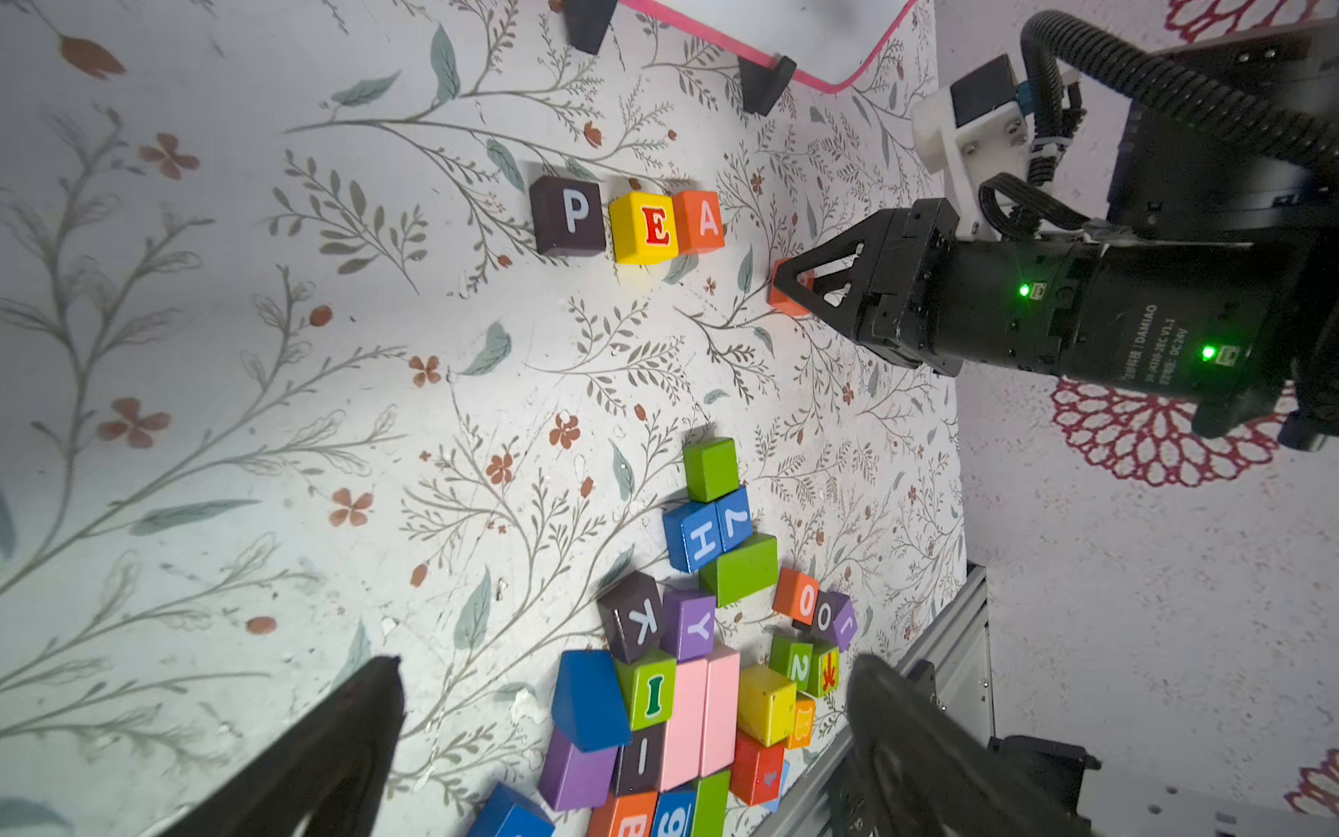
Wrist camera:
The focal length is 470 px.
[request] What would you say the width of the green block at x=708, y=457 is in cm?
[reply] 3.3 centimetres
